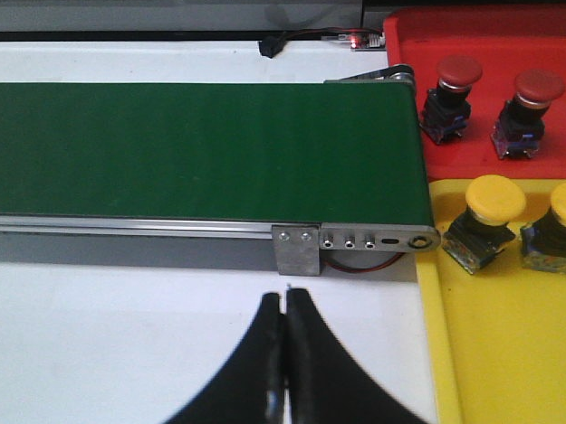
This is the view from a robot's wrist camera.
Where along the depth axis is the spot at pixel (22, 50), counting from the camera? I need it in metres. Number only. 0.574
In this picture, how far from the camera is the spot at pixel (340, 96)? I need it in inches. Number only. 14.9
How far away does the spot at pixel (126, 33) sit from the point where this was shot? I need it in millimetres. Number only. 574
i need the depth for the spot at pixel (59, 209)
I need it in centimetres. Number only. 32.6
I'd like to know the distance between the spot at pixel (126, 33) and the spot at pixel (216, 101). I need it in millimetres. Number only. 274
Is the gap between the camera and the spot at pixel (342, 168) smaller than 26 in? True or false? True.
